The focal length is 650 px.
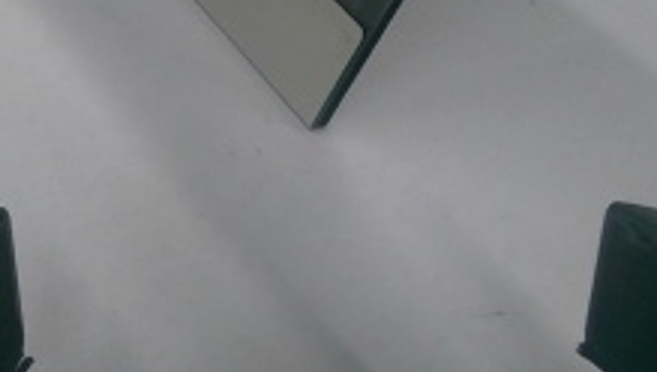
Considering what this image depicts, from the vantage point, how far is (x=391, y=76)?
171 mm

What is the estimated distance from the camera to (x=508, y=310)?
0.142 metres

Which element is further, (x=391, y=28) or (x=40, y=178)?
(x=391, y=28)

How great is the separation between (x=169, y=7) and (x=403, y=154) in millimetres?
70

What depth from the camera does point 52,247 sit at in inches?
4.76

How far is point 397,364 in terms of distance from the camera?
12.8 centimetres

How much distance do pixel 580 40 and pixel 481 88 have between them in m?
0.043

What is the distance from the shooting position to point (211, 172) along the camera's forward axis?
140mm

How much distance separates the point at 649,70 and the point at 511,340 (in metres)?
0.106

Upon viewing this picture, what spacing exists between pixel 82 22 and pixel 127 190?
51 millimetres

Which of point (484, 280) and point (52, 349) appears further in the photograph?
point (484, 280)

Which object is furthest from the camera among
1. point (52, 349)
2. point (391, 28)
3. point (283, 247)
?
point (391, 28)

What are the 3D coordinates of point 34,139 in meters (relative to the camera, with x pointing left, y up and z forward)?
(0.063, 0.010, 0.133)

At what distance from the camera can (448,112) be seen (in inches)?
6.66

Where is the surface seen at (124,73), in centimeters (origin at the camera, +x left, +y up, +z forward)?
(4.8, 2.7, 14.9)

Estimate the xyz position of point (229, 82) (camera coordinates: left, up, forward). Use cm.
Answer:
(2.4, 2.5, 15.6)

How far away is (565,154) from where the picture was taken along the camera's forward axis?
0.172m

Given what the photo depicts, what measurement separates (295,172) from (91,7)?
0.068 m

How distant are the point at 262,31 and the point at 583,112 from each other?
90 mm

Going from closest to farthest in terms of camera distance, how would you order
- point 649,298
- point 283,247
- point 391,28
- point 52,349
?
point 649,298 → point 52,349 → point 283,247 → point 391,28

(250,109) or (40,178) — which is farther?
(250,109)

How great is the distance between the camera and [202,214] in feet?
0.439

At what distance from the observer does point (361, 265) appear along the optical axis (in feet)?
0.452
